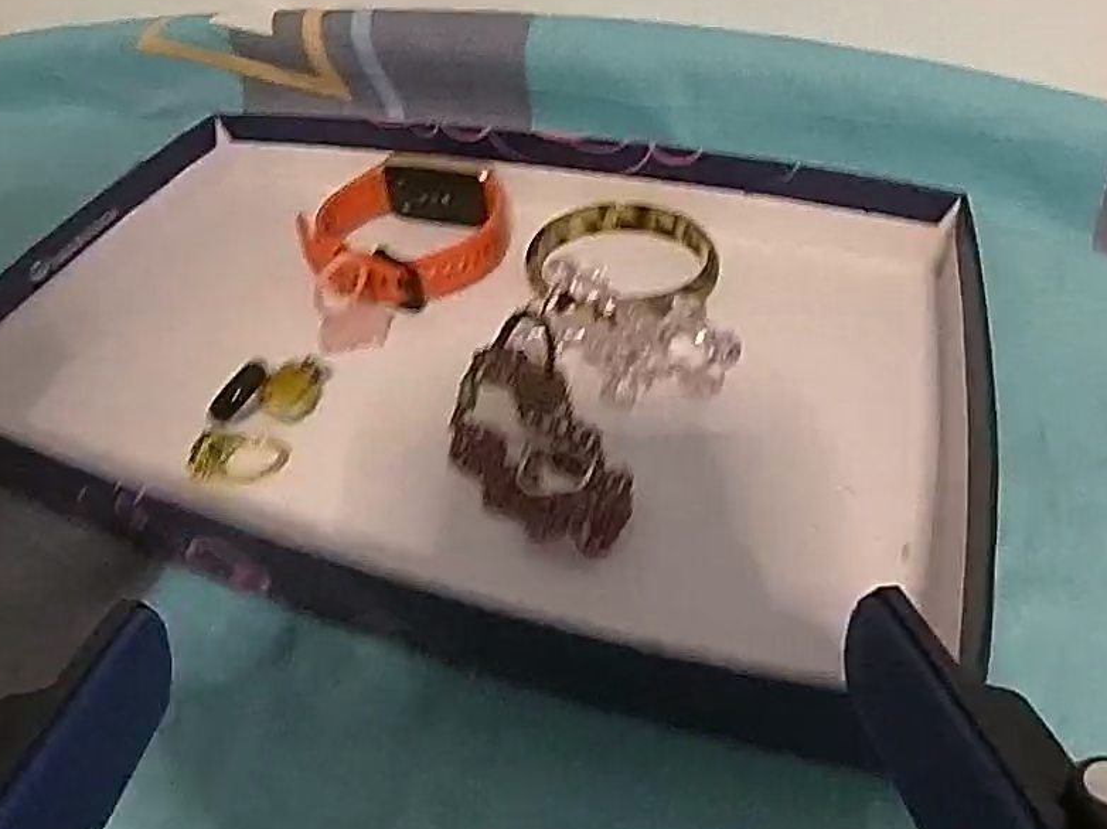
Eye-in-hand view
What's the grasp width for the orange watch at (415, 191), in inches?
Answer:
roughly 2.7 inches
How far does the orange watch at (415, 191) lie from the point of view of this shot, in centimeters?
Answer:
roughly 30.5 centimeters
